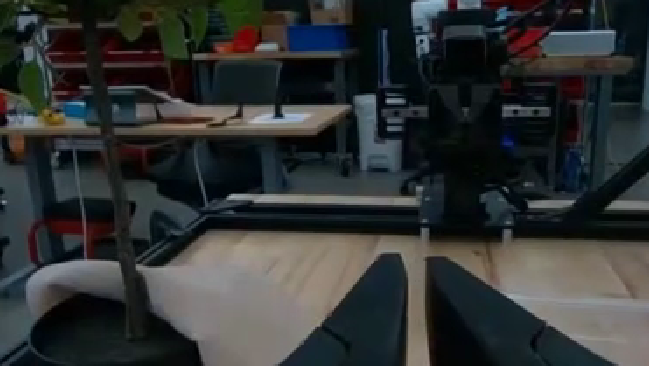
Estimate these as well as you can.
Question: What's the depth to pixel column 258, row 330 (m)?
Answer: Estimated at 0.369 m.

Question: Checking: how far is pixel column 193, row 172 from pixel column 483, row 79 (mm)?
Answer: I get 2904 mm.

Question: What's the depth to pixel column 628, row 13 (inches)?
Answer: Pixel column 628, row 13 sits about 196.6 in away.

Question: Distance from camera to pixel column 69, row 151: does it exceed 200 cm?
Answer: Yes.

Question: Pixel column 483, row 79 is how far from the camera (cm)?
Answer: The camera is 60.2 cm from pixel column 483, row 79.

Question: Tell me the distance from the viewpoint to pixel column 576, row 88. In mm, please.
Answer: That's 3340 mm.

